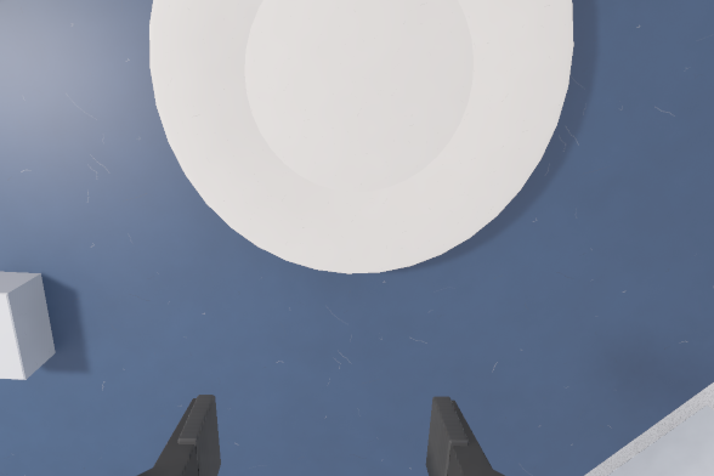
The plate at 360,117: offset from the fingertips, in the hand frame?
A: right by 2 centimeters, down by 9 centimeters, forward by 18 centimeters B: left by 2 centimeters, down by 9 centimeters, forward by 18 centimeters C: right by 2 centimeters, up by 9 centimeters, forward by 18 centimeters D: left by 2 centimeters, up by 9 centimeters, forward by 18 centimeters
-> C: right by 2 centimeters, up by 9 centimeters, forward by 18 centimeters
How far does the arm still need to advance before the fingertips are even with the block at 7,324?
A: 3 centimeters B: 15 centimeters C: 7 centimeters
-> B: 15 centimeters
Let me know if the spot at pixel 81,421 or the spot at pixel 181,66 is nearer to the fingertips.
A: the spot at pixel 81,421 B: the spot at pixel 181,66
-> B: the spot at pixel 181,66
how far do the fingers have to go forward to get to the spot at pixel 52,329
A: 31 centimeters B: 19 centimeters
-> B: 19 centimeters
